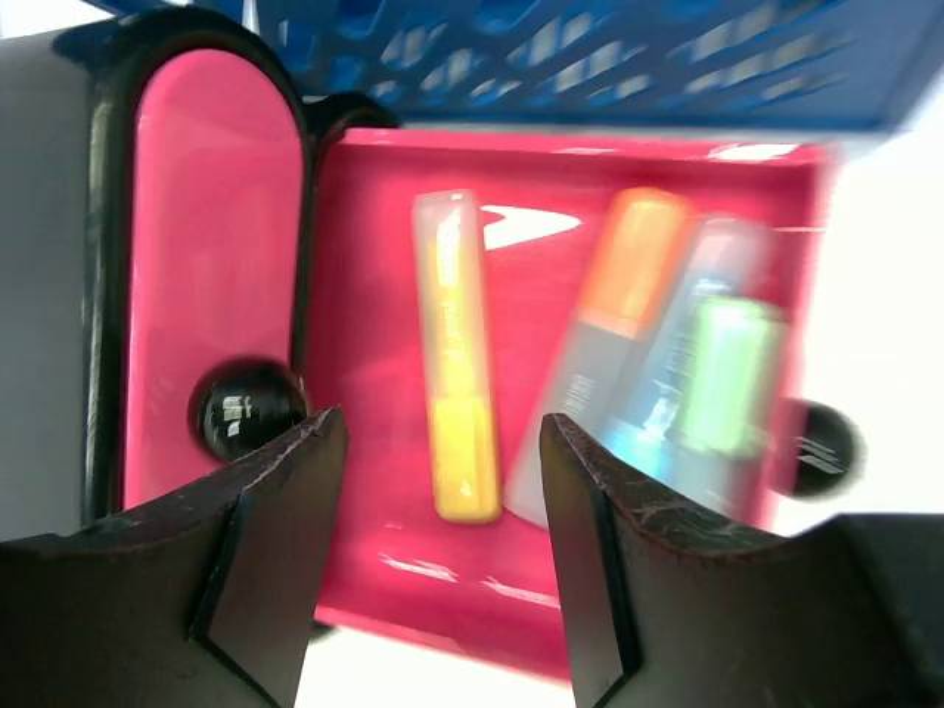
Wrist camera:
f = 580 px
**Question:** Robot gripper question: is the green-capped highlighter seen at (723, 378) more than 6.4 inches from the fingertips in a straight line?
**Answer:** No.

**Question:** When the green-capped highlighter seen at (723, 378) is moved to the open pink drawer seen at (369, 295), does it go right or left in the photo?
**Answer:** Left.

